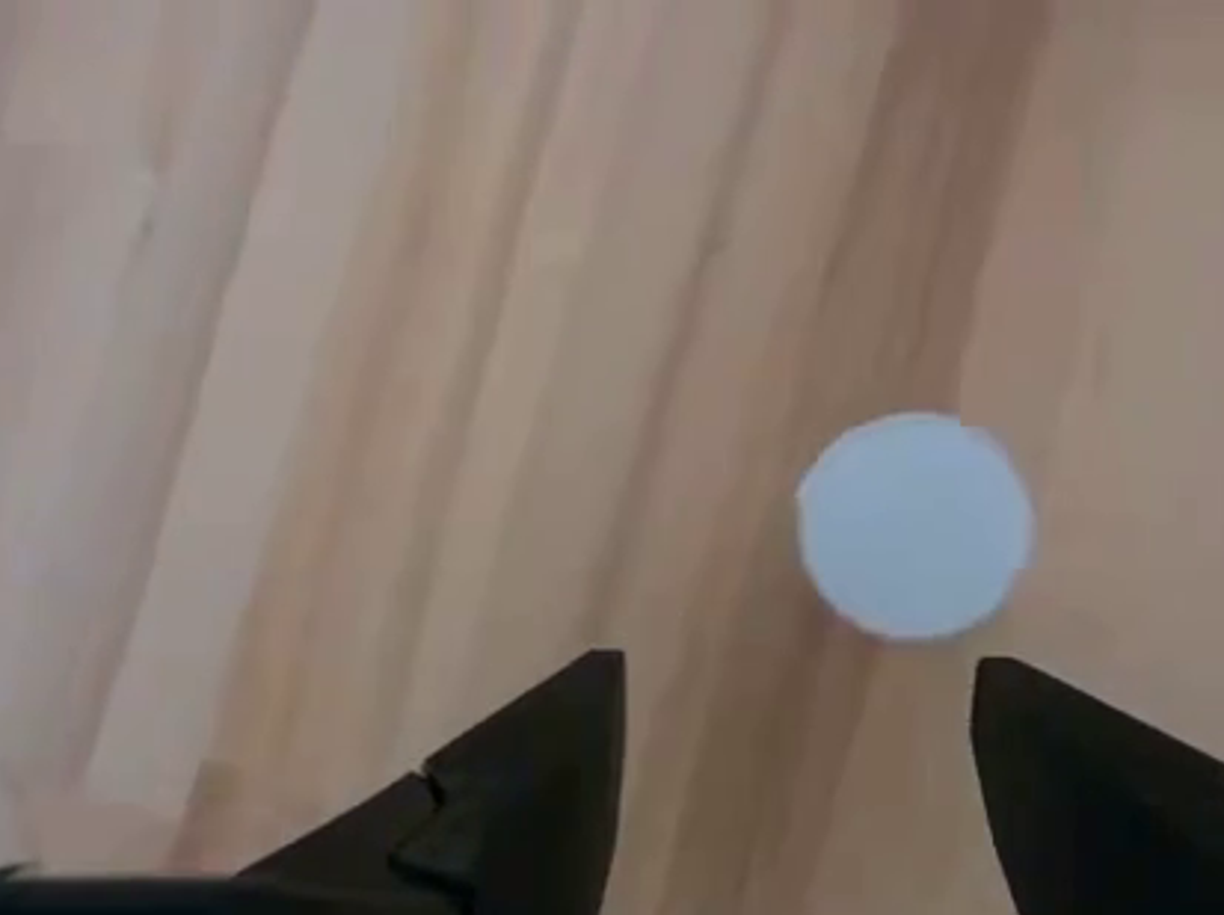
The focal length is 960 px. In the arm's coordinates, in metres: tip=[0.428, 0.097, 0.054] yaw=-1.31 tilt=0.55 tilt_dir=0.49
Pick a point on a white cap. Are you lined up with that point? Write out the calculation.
White cap: at (911, 498)
Going straight down, the gripper lands at: (838, 713)
Gap right in the image ≈ 0.011 m
Gap up in the image ≈ 0.024 m
Image right, in the arm's axes = (cos(yaw), sin(yaw)) = (cos(-1.31), sin(-1.31)) = (0.258, -0.966)
Image up, in the arm's axes = (-sin(yaw), cos(yaw)) = (0.966, 0.258)
Move = gap right × image right + gap up × image up = 0.011 × (0.258, -0.966) + 0.024 × (0.966, 0.258) = (0.026, -0.004) m
Target = tip + move = (0.428, 0.097) + (0.026, -0.004) = (0.454, 0.093) m
Length of the move = √(0.026² + (-0.004)²) = 0.026 m
Lined up (within 0.02 m)? 0.026 ≥ 0.02, so no
